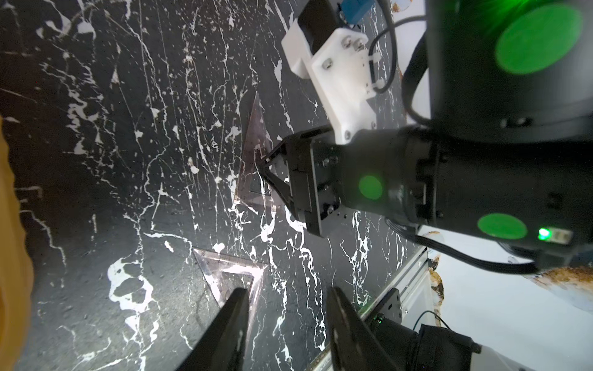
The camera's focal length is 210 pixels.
The point at (177, 58) to the point at (89, 60), how far?
(A) 12.9 cm
(B) 6.1 cm
B
how far away is the point at (177, 58) from the camera in this shot
(A) 84.3 cm
(B) 39.4 cm
(C) 18.4 cm
(D) 8.6 cm
C
Need the farther of the point at (372, 339) and the point at (282, 130) from the camera.
(A) the point at (372, 339)
(B) the point at (282, 130)
B
What distance separates the point at (269, 148) from the camera?
(A) 50.4 cm
(B) 24.3 cm
(C) 11.7 cm
B
